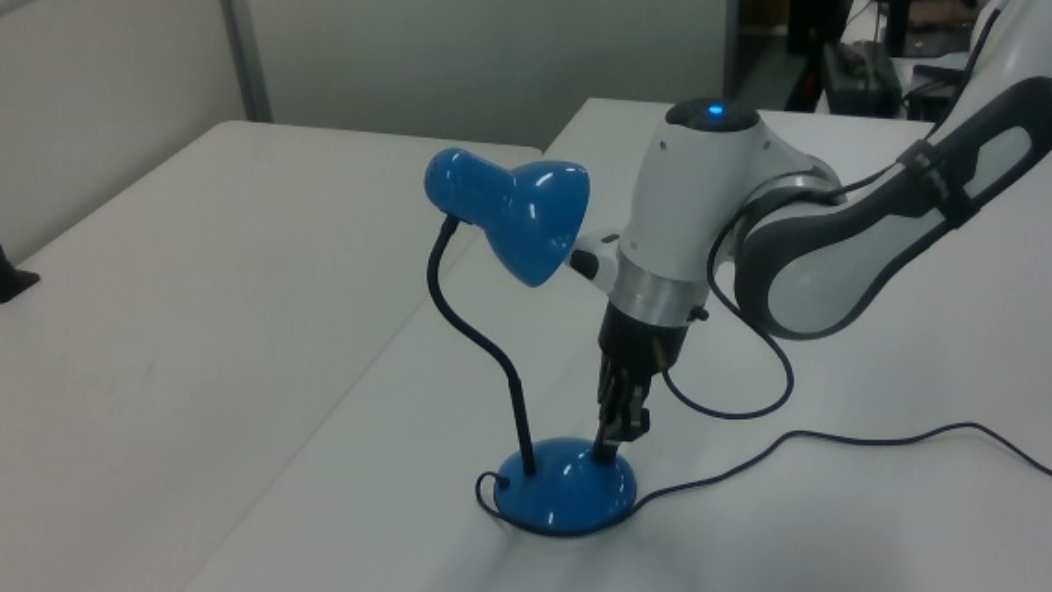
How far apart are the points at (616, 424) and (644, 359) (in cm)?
6.7
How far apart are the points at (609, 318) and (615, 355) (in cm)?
3.3
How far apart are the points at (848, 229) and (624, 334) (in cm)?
22.7
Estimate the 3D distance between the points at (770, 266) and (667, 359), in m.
0.177
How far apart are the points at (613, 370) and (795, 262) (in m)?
0.257
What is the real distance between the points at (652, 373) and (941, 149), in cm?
30.7
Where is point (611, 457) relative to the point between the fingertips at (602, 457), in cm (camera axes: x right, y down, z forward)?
0.8, -0.1, -1.8
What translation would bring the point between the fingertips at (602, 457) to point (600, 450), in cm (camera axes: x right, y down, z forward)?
-0.3, -0.8, -1.8
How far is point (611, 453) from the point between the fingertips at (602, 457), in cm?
2.2
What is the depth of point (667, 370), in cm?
99.1
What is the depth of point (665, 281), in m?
0.917
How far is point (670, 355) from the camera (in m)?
0.979
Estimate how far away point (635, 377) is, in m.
0.985
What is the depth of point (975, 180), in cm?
78.8
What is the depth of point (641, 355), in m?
0.971
